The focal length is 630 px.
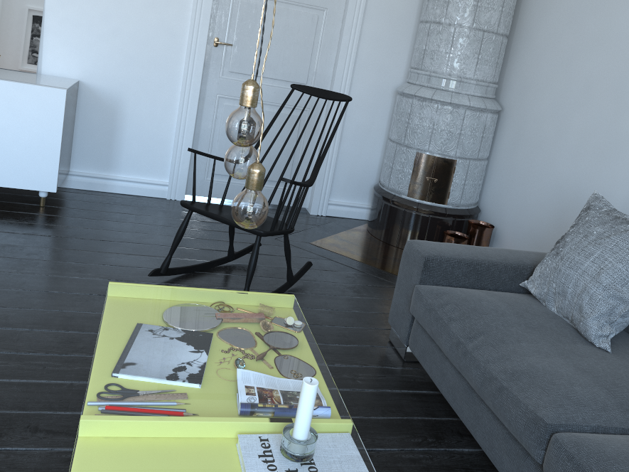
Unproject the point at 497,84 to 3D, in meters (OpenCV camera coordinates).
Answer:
(1.28, -1.05, 4.28)

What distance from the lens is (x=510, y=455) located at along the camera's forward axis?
1915mm

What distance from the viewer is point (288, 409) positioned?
10929 millimetres

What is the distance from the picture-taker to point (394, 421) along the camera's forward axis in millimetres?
2280

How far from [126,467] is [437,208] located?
741 centimetres

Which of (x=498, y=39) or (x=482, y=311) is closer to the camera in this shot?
(x=482, y=311)

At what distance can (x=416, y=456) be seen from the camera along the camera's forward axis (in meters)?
2.12

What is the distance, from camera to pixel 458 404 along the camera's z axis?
87.5 inches

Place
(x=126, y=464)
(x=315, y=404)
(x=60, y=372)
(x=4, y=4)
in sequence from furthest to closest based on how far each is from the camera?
(x=315, y=404), (x=126, y=464), (x=4, y=4), (x=60, y=372)

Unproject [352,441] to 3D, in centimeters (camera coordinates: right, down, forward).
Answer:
(65, 349, 1118)

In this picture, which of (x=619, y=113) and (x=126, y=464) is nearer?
(x=619, y=113)

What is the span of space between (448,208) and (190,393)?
7181 mm

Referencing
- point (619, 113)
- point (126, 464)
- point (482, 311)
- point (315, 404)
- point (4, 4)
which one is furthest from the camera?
point (315, 404)

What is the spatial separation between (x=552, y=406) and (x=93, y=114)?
340 cm

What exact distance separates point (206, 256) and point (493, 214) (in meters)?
1.97

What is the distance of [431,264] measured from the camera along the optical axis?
2580 millimetres

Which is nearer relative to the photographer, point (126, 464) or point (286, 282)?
point (286, 282)

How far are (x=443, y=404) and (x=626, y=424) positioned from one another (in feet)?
2.48

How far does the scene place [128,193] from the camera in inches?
170

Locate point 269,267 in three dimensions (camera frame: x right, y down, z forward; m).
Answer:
(-0.25, 0.17, 3.49)

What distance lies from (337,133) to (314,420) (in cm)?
760

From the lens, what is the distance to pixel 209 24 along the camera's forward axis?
13.3ft

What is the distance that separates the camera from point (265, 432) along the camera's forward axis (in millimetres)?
10722
